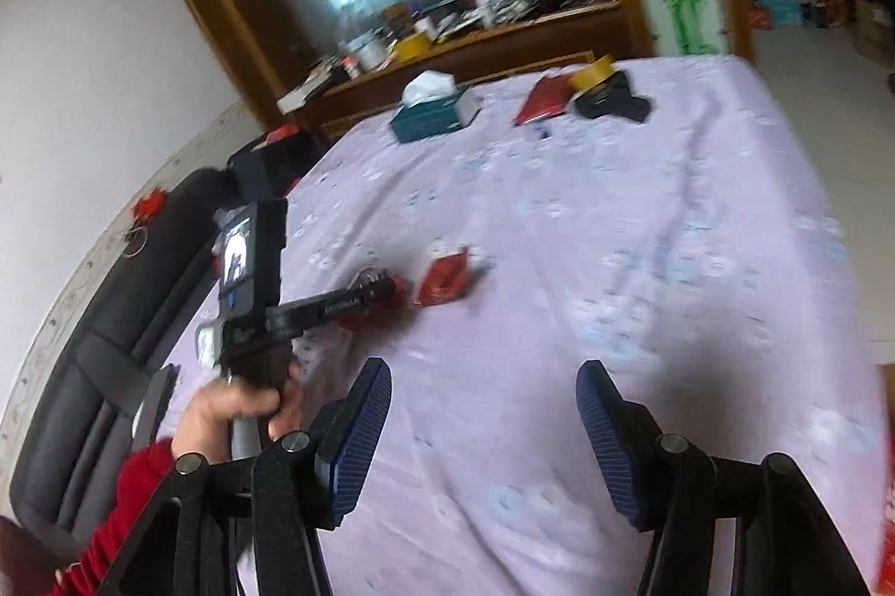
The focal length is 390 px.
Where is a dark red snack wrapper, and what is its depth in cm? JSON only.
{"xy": [449, 277], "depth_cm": 32.2}
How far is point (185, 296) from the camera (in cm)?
111.0
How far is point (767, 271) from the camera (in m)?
0.238
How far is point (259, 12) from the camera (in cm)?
107.1
